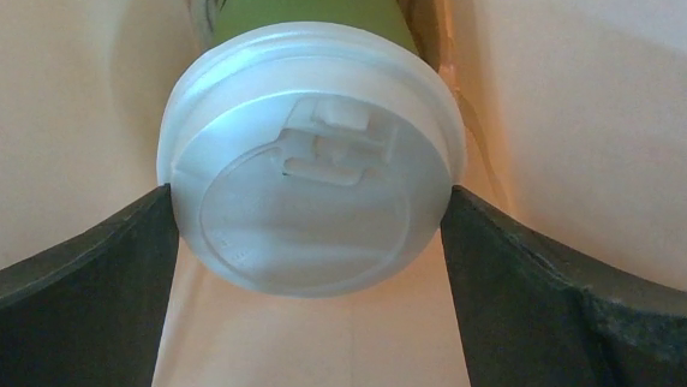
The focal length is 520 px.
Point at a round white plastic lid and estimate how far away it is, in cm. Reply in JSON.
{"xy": [312, 150], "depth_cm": 12.7}
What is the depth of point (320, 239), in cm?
14.2
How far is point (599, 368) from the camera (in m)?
0.065
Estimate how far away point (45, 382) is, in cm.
7.3
